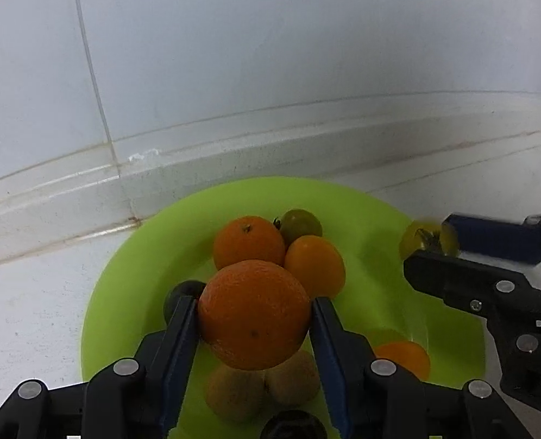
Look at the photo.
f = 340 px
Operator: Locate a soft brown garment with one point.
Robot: I can't find the soft brown garment in this picture.
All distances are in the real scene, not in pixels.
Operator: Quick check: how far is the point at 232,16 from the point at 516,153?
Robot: 0.376 m
